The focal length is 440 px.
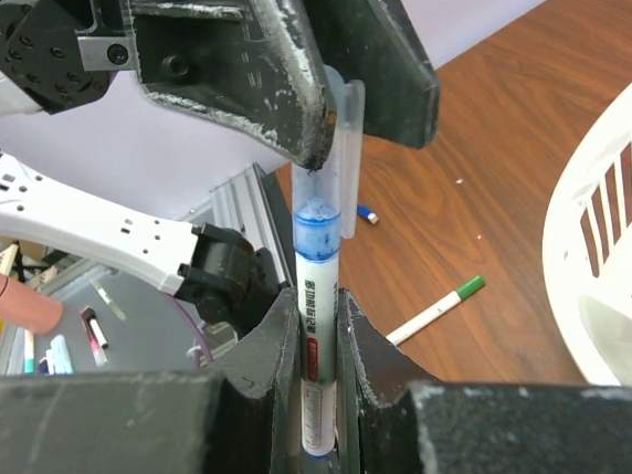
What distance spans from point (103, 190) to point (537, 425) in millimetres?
764

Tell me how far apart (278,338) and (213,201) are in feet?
2.200

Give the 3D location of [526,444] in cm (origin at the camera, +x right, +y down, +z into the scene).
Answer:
(1.5, 1.5, 3.1)

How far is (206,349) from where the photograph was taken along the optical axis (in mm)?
549

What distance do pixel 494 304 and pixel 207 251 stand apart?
0.293 meters

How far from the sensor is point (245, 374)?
0.080 m

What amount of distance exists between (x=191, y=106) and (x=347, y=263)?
0.438 metres

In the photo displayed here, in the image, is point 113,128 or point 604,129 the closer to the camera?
point 604,129

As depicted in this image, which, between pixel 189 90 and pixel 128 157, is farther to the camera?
pixel 128 157

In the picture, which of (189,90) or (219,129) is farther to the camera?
(219,129)

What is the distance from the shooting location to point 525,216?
0.462 m

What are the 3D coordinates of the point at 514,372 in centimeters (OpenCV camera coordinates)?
(17.8, 12.2, 38.2)

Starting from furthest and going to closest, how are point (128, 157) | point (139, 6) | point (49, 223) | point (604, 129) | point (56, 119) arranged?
point (128, 157), point (56, 119), point (49, 223), point (604, 129), point (139, 6)

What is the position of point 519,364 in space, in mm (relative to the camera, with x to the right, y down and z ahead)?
(184, 115, 384)

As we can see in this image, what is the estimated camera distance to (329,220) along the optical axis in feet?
0.327

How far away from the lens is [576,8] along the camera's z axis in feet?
1.970

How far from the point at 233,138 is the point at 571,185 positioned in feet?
1.753

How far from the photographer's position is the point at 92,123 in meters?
0.625

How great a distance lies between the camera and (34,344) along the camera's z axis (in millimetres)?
744

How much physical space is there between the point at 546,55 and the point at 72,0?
1.909 feet

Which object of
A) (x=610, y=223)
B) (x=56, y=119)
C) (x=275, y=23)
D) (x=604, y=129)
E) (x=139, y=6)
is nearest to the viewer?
(x=275, y=23)

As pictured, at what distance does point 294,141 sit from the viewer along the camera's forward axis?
0.278 feet

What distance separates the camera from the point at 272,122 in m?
0.093
